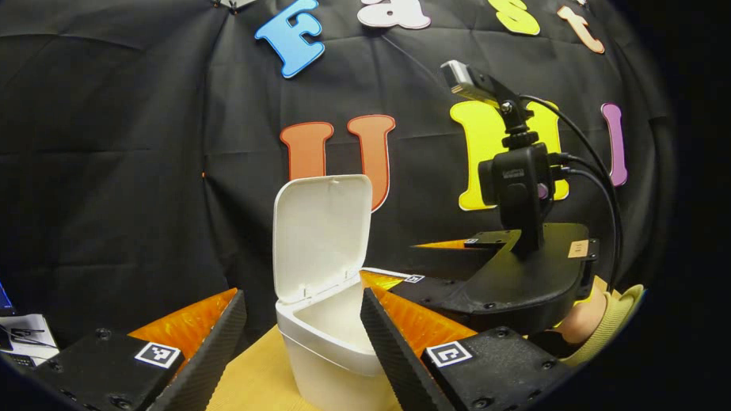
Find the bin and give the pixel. 331,356
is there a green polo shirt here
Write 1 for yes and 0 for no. 0
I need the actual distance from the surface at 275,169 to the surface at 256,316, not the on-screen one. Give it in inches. 21.7
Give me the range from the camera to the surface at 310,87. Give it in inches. 24.5
